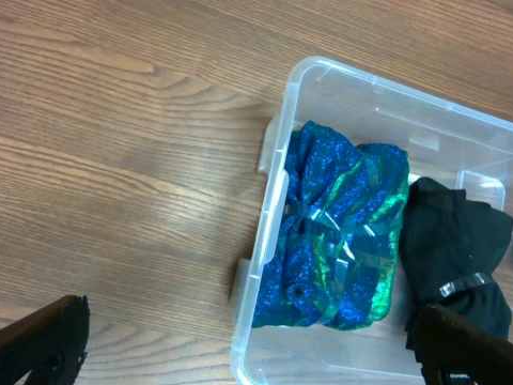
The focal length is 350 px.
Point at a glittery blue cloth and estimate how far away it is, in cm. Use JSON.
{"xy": [328, 273], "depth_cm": 33.9}
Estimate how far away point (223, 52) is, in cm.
41.2
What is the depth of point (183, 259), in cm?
38.9
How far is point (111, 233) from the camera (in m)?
0.37
